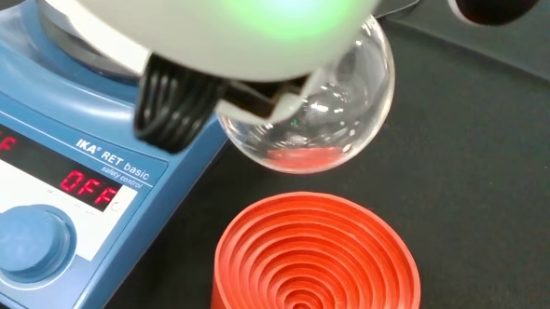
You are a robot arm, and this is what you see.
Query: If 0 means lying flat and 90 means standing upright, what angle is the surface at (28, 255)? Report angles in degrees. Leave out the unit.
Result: 19
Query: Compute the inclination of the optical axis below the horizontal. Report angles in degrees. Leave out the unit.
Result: 44
